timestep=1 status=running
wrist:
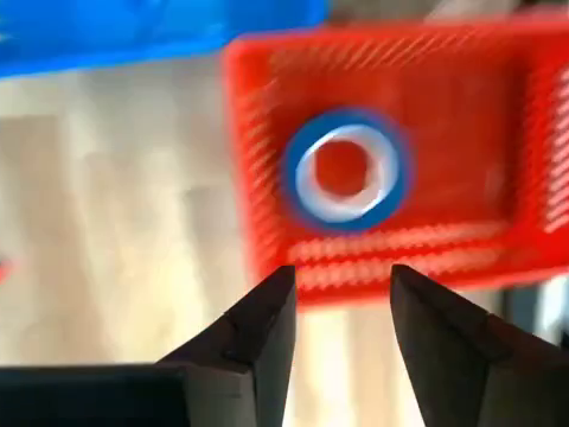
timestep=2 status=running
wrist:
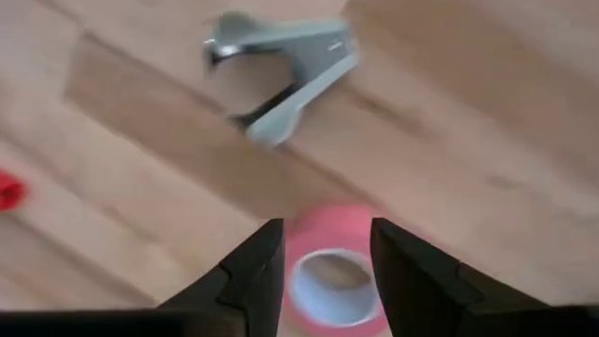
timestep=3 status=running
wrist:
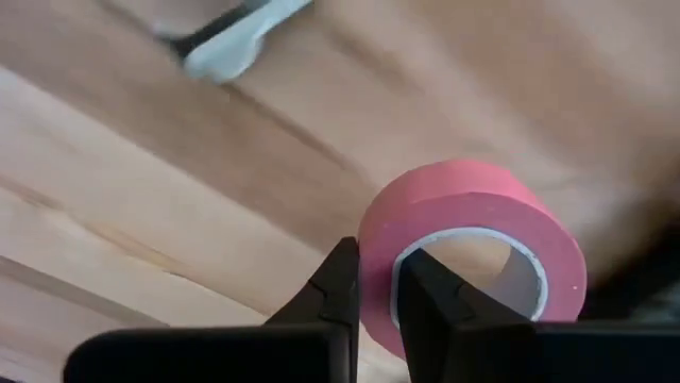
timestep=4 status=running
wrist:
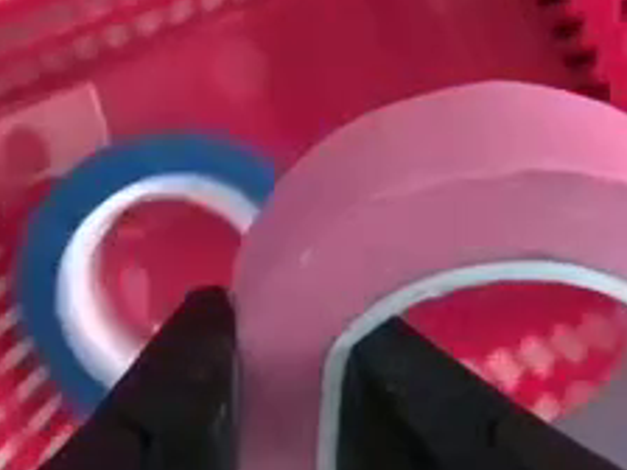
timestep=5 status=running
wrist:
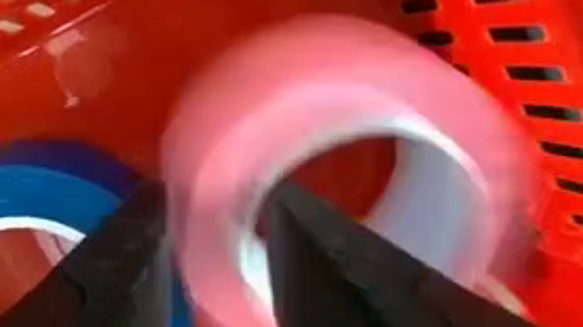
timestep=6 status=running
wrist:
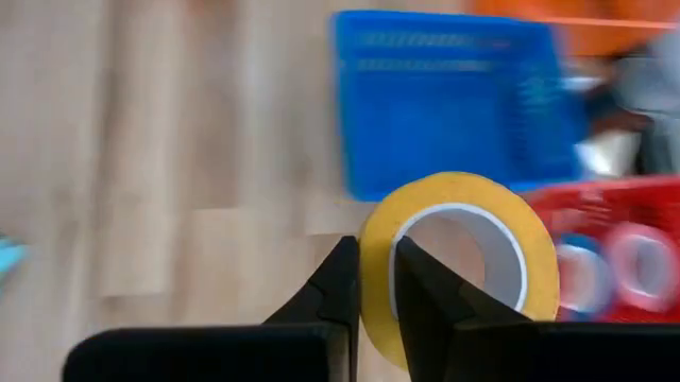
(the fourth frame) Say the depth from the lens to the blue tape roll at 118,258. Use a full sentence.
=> Looking through the camera, the blue tape roll at 118,258 is about 0.193 meters away.
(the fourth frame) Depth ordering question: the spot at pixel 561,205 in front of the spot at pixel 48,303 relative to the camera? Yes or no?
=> Yes.
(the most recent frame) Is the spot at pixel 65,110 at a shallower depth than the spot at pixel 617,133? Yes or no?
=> Yes.
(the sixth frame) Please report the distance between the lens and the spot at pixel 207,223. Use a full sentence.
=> Measured from the camera, the spot at pixel 207,223 is 0.215 meters away.
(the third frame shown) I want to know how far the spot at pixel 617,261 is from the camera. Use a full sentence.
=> Along the camera's viewing axis, the spot at pixel 617,261 is 0.184 meters out.
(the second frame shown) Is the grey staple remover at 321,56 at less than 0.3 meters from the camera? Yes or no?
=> Yes.
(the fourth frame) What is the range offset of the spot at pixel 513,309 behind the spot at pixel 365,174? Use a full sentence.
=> Subtracting the depth of the spot at pixel 365,174 from that of the spot at pixel 513,309 gives 0.100 meters.
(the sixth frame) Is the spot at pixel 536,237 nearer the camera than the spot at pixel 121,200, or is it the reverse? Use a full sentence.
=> Checking the spot at pixel 536,237 against the spot at pixel 121,200, the one with less depth is the spot at pixel 536,237.
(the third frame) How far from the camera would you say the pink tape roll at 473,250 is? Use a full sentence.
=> The pink tape roll at 473,250 appears at a camera distance of 0.177 meters.
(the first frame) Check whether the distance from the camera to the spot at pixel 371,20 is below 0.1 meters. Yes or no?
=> No.
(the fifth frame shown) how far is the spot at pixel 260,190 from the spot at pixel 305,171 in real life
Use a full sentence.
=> The Euclidean distance from the spot at pixel 305,171 to the spot at pixel 260,190 measures 0.030 meters.
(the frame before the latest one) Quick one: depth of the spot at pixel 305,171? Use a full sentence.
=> The estimated depth of the spot at pixel 305,171 from the camera is 0.146 meters.
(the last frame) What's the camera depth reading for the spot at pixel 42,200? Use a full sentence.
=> In camera coordinates, the spot at pixel 42,200 has a depth of 0.199 meters.
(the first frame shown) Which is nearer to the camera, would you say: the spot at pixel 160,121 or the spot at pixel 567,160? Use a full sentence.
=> Checking the spot at pixel 160,121 against the spot at pixel 567,160, the one with less depth is the spot at pixel 567,160.
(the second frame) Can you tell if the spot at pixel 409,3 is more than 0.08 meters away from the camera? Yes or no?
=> Yes.
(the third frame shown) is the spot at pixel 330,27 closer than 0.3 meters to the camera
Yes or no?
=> Yes.
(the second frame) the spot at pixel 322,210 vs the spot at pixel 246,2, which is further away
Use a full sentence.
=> From the camera's viewpoint, the farther of the spot at pixel 322,210 and the spot at pixel 246,2 is the spot at pixel 322,210.
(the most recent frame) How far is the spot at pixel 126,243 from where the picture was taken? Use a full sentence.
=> The scene depth at the spot at pixel 126,243 is 0.204 meters.
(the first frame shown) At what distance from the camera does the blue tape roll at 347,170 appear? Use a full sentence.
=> The z-distance from the camera to the blue tape roll at 347,170 is 0.185 meters.
